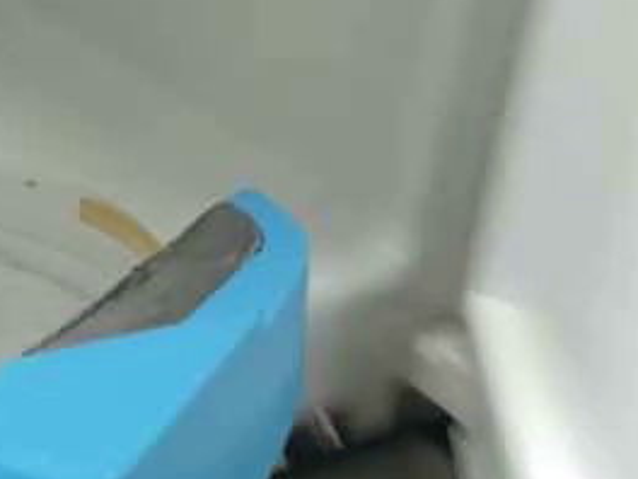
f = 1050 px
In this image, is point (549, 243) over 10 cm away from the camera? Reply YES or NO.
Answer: YES
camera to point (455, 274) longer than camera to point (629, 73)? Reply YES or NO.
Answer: YES
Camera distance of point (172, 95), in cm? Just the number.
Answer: 32.7
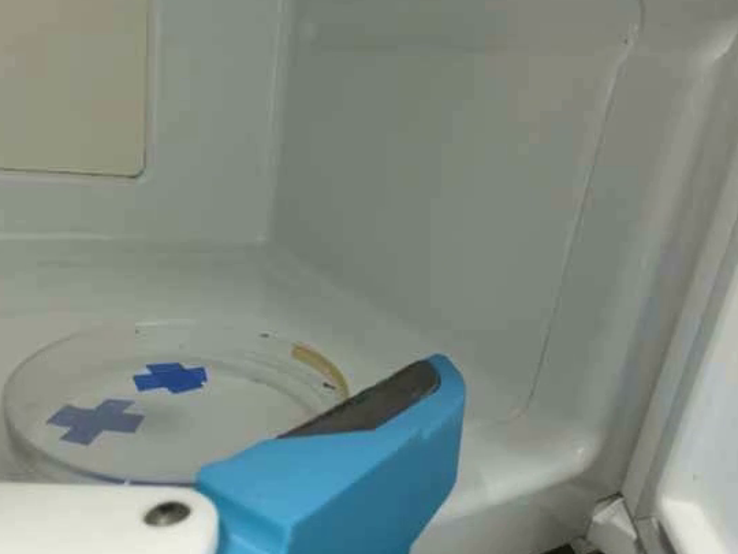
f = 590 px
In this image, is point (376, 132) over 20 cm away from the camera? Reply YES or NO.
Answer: YES
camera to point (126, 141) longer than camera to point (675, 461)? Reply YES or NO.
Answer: YES
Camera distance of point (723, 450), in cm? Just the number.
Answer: 16.4
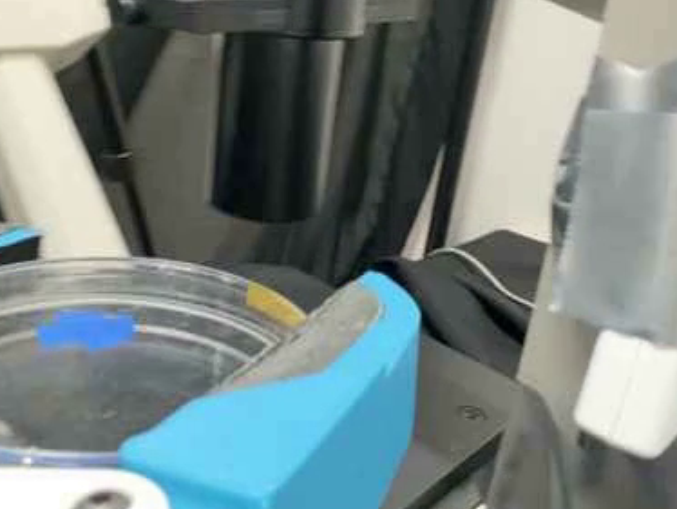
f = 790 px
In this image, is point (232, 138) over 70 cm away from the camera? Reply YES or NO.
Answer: NO
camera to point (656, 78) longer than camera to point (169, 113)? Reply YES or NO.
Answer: NO
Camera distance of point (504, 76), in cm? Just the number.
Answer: 103.6
